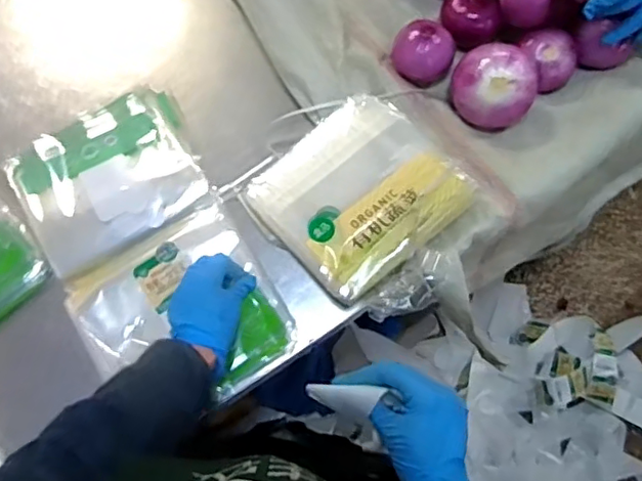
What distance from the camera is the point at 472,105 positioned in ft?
2.398

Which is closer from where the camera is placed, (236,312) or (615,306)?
(236,312)

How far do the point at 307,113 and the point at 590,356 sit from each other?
1.119 meters

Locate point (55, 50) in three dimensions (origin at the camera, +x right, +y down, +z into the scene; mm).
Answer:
(-378, -271, 849)

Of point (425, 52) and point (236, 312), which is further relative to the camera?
point (425, 52)

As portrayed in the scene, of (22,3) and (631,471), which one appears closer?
(22,3)

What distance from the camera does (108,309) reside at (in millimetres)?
705

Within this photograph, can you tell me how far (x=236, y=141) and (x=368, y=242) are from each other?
9.14 inches

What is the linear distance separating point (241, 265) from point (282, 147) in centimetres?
16.9

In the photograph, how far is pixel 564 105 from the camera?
78.4 centimetres

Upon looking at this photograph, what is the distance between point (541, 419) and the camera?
1.529 metres

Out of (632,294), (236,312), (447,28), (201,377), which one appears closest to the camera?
(201,377)

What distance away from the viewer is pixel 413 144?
2.415 ft

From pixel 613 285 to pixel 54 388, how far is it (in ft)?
4.952

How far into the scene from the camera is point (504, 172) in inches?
28.56

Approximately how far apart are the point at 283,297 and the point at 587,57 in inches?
20.33

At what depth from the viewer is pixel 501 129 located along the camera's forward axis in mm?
769

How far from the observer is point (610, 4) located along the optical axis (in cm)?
71.5

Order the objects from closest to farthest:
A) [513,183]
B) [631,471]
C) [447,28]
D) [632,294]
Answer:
[513,183]
[447,28]
[631,471]
[632,294]

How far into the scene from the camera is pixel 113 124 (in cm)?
79.4

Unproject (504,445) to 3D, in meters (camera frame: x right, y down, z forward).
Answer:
(0.455, 0.509, 1.479)

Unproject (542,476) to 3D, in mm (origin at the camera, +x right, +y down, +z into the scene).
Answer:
(548, 585, 1478)

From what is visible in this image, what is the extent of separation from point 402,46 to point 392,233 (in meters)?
0.261
